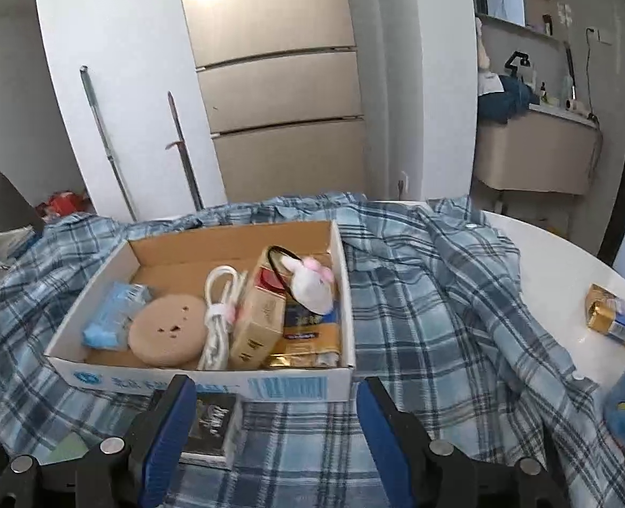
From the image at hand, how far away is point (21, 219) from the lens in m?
0.78

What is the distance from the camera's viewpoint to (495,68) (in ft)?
4.41

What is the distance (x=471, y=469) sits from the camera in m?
0.06

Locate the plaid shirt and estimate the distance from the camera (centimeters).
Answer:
(435, 315), 25.7 centimeters

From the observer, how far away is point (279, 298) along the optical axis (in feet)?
0.74

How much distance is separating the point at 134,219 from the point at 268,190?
100.9 centimetres

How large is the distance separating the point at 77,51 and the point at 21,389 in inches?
69.66

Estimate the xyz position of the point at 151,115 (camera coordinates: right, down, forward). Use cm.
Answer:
(-77.7, -72.3, 140.7)

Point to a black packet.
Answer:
(213, 427)

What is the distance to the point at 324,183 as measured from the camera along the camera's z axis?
117.8 centimetres

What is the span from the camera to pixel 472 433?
171mm

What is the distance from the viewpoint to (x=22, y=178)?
6.701 feet

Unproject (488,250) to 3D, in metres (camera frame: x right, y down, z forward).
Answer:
(0.167, -0.008, 0.281)

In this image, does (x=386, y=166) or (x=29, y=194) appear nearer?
(x=386, y=166)

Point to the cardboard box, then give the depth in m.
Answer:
[221, 387], 0.194 m

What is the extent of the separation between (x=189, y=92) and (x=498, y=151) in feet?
4.62

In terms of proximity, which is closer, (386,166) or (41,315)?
(41,315)

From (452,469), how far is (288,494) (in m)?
0.13

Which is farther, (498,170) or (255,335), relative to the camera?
(498,170)

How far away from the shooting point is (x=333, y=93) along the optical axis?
1.00 metres
